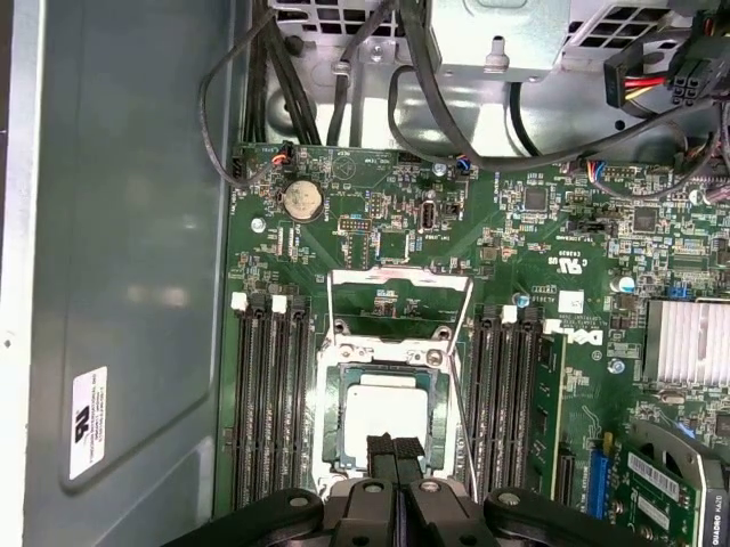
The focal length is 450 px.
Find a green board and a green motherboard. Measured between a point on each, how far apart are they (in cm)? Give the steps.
Green board: at (505, 230), depth ≈ 23.9 cm
Green motherboard: at (566, 262), depth ≈ 23.8 cm
Difference in the image plane ≈ 3.6 cm
Depth difference = 23.9 − 23.8 = 0.1 cm
Distance = √(difference in the image plane² + depth difference²) = √(3.6² + 0.1²) = 3.6 cm
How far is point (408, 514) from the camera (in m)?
0.106
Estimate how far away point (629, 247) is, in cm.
23.7
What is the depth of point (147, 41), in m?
0.155
